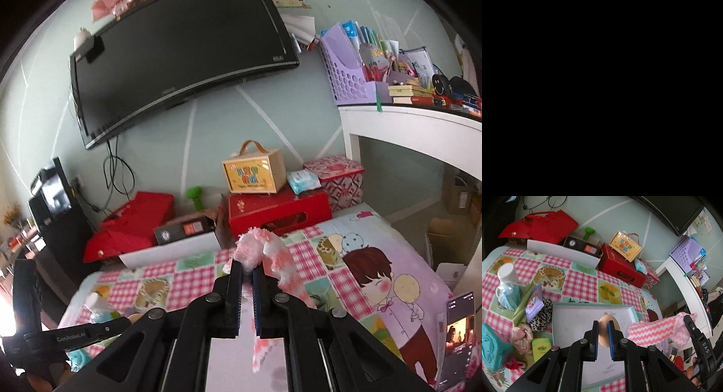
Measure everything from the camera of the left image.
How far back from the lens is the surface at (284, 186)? Maybe 675 millimeters.
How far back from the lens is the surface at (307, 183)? Maybe 579 millimeters.
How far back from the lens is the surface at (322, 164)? Maybe 685 millimeters.
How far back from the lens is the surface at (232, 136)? Maybe 709 millimeters.
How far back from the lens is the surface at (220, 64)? Maybe 454 millimeters.
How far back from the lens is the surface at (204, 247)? Maybe 553 millimeters.
